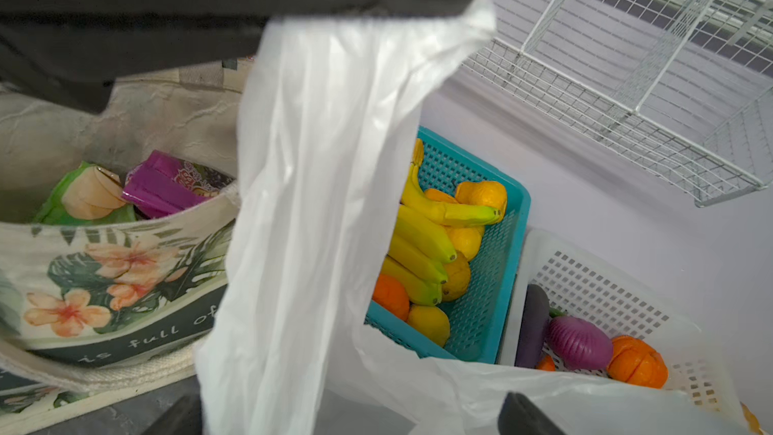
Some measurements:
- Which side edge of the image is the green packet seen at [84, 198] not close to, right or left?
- Right.
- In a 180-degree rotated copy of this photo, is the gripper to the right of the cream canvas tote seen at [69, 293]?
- No.
